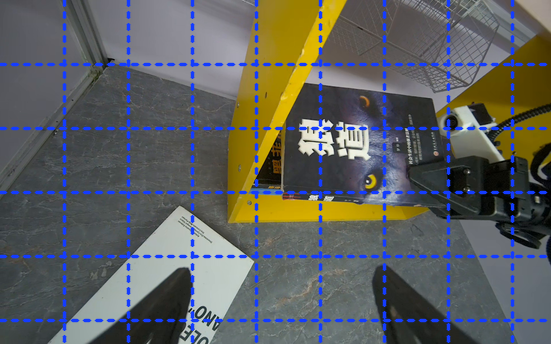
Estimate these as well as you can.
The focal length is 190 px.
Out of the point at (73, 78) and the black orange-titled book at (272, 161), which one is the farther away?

The point at (73, 78)

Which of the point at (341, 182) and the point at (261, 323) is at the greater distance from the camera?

The point at (261, 323)

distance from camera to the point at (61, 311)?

~26 centimetres

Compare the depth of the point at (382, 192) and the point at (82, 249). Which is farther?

The point at (82, 249)

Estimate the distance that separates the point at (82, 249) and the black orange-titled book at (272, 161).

~31 centimetres

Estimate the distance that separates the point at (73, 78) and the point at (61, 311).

~44 centimetres

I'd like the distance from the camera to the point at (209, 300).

~28 centimetres

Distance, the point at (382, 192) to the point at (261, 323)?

~28 centimetres

